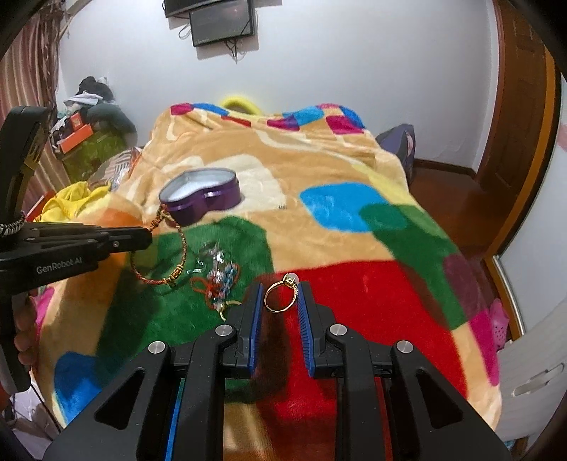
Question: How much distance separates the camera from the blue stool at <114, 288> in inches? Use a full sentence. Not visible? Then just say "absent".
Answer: absent

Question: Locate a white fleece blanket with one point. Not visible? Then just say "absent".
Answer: absent

